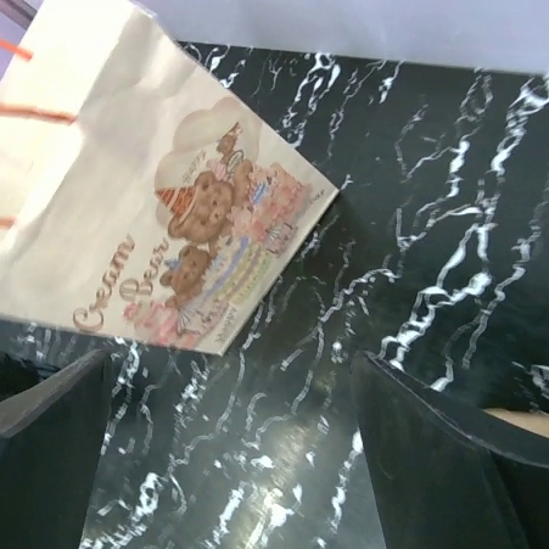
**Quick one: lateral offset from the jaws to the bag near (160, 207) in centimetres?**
From here, 5.0 centimetres left.

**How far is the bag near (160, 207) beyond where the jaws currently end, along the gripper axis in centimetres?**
17.8 centimetres along the approach axis.

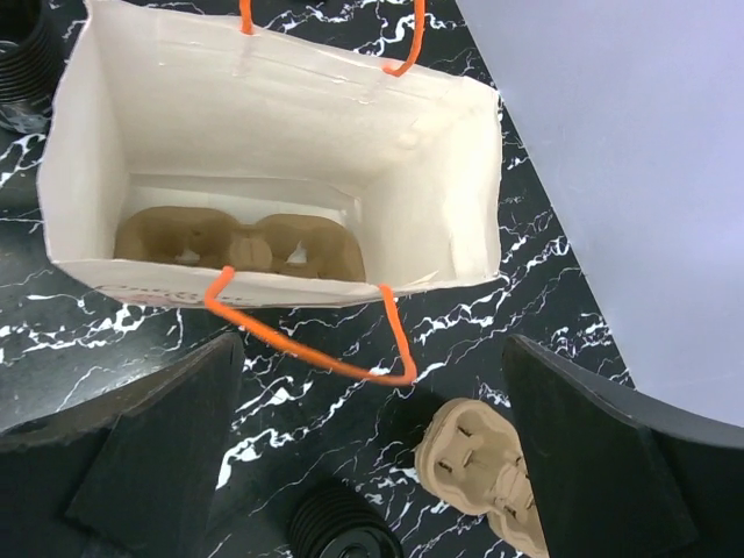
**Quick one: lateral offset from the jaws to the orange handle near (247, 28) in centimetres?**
From here, 5.7 centimetres left.

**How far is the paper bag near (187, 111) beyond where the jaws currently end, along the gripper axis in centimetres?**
18.3 centimetres along the approach axis.

